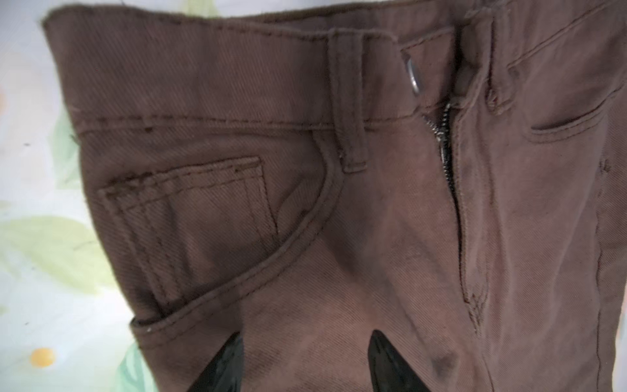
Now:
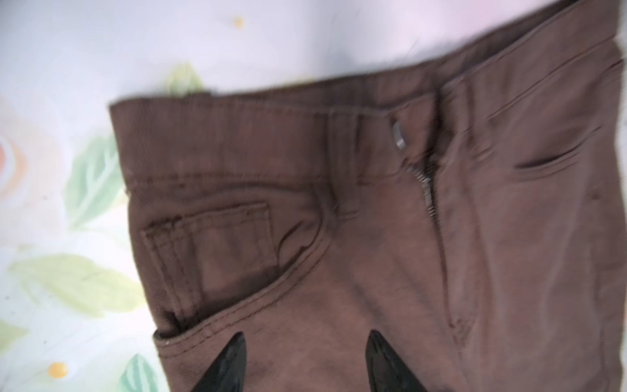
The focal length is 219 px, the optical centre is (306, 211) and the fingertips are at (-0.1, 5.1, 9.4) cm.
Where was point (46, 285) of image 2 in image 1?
[29, 254]
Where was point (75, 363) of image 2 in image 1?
[63, 349]
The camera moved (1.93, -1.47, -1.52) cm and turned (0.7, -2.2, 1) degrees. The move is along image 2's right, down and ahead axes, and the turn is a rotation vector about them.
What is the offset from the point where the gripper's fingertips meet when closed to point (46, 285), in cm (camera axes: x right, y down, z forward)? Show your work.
In image 1: (29, 254)
Lens distortion: small, but non-square pixels can throw off triangulation
Estimated depth ≈ 10.7 cm
Right of the camera ≈ -12.7 cm
Down from the camera ≈ 3.3 cm
Offset = (right, down, depth) − fingertips = (-12.7, 3.3, 10.7) − (-0.1, 5.1, 9.4) = (-12.6, -1.8, 1.3) cm
Between the fingers? no
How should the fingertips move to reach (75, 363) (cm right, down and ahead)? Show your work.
In image 1: (63, 349)
Lens distortion: small, but non-square pixels can throw off triangulation
Estimated depth ≈ 11.6 cm
Right of the camera ≈ -12.3 cm
Down from the camera ≈ 7.5 cm
Offset = (right, down, depth) − fingertips = (-12.3, 7.5, 11.6) − (-0.1, 5.1, 9.4) = (-12.2, 2.4, 2.2) cm
Between the fingers? no
